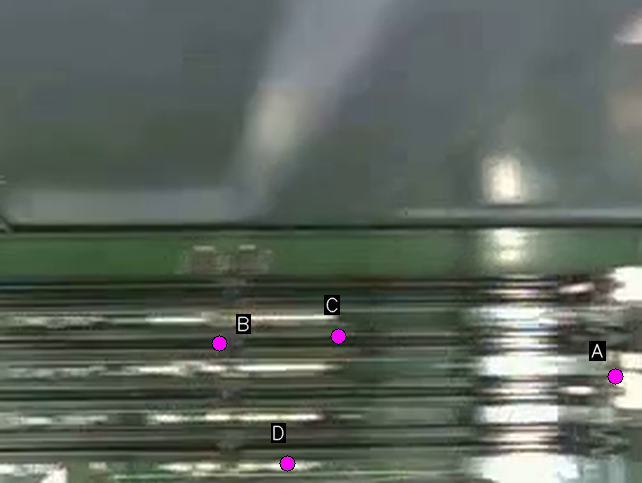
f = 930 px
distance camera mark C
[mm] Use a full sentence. In camera coordinates, mark C has a depth of 194 mm.
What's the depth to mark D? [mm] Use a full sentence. The distance between the camera and mark D comes out to 189 mm.
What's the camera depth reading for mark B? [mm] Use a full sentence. The camera sees mark B at a depth of 190 mm.
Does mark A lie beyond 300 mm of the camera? No
